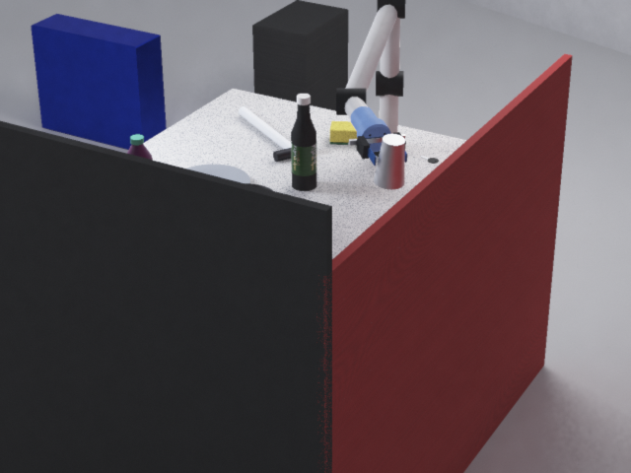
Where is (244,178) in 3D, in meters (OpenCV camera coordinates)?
(-0.170, -0.137, 3.235)

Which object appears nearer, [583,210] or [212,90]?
[583,210]

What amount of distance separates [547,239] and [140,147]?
1051mm

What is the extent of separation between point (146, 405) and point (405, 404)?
1.744ft

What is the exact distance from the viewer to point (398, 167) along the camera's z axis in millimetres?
2856

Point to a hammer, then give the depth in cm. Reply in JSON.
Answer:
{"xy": [269, 134], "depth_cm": 345.2}

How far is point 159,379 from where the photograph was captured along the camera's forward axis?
8.685 ft

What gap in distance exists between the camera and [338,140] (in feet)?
11.258

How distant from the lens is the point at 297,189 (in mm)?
3212

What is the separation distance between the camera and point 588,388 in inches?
139.87

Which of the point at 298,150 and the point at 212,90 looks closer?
the point at 298,150

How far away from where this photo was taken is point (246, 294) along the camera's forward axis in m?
2.431

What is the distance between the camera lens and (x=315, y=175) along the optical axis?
10.533 feet

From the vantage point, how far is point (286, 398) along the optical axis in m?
2.493

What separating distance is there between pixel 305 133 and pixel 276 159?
0.221 metres

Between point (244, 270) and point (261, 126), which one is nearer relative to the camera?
point (244, 270)

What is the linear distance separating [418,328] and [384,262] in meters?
0.287

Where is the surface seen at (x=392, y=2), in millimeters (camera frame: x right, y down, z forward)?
(183, -554, 3215)
